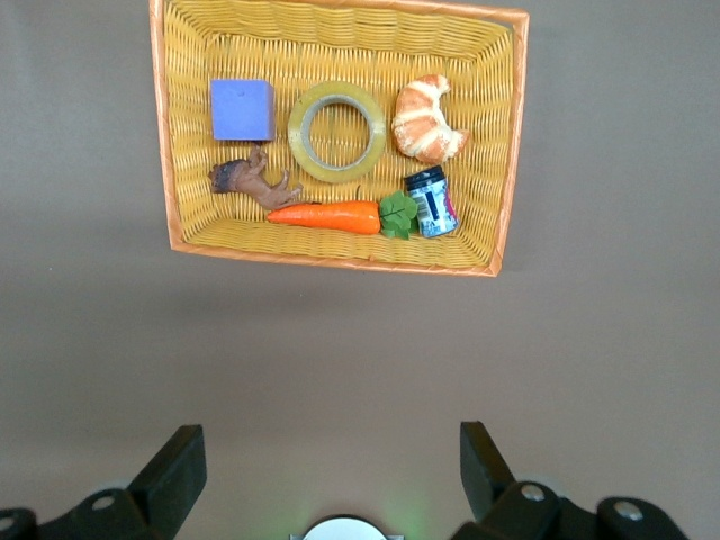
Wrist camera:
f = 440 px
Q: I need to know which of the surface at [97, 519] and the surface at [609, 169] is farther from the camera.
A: surface at [609, 169]
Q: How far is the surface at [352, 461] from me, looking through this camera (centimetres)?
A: 65.2
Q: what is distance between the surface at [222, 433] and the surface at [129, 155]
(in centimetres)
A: 40.5
